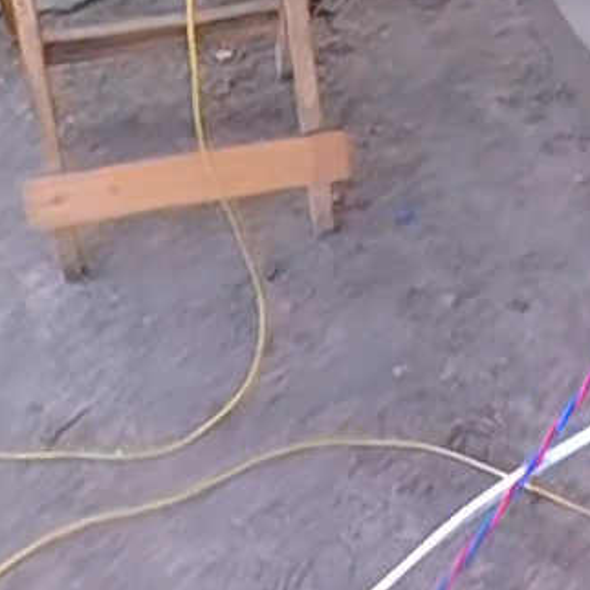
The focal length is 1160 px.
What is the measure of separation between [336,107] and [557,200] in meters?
0.295

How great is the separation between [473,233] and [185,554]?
426 millimetres

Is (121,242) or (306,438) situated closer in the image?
(306,438)

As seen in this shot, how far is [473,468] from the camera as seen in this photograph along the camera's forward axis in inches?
38.23

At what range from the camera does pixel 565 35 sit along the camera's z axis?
132.8 cm

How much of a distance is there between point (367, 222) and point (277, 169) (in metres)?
0.126

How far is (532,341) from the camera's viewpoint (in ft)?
3.564

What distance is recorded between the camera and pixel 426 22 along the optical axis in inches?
56.72

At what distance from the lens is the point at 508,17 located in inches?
55.83

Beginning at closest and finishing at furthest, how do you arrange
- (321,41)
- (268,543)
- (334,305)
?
(268,543)
(334,305)
(321,41)

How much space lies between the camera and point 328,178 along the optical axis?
1.130m

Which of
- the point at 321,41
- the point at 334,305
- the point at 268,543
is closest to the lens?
the point at 268,543

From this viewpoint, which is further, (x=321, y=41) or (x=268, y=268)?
(x=321, y=41)

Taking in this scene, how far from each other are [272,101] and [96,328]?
1.150 feet

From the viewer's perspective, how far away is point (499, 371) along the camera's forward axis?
3.479 feet

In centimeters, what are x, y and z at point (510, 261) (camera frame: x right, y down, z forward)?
(21.2, -3.3, 113.4)

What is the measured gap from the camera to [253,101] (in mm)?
1304

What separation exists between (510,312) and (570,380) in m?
0.097

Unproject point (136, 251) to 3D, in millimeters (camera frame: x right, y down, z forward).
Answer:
(-153, -43, 1166)

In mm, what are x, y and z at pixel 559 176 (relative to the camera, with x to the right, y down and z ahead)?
(284, -126, 1225)

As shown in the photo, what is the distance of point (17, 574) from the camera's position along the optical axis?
0.957 meters

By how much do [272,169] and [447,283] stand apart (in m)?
0.201
